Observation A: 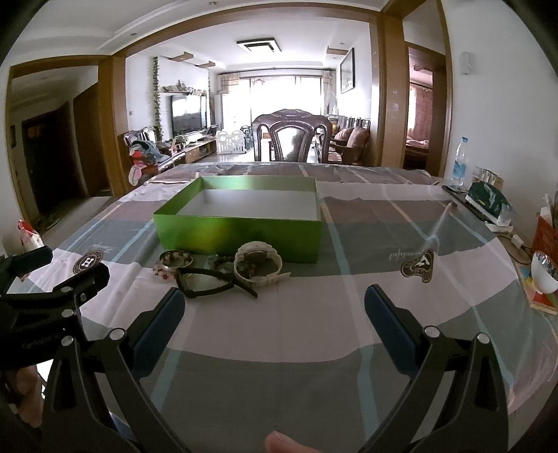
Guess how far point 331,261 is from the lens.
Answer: ~12.9 inches.
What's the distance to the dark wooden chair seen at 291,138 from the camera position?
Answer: ~44.3 inches.
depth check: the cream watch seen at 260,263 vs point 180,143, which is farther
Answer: Point 180,143.
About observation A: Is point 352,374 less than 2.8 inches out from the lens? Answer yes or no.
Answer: No.
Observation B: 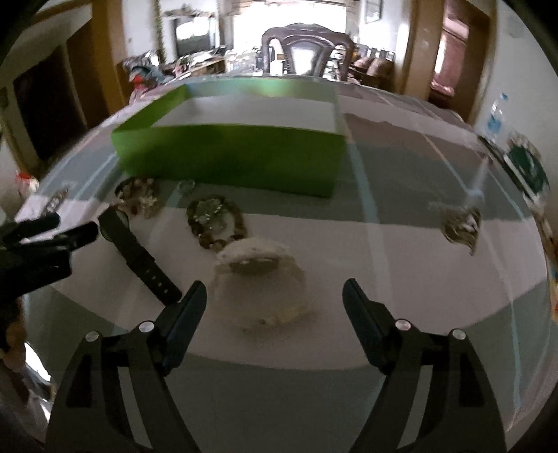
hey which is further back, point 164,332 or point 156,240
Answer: Point 156,240.
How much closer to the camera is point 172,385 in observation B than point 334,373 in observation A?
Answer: 2.6 inches.
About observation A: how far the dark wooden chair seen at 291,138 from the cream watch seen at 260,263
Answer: ~38.7 inches.
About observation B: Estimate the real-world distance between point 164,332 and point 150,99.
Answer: ~27.8 inches.
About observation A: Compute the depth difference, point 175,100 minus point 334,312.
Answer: ~132.0 inches.
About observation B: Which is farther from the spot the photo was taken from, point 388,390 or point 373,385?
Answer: Point 373,385.
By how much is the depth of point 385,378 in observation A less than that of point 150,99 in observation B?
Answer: 13.4 inches.
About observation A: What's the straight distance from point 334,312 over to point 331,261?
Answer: ~3.9 inches.
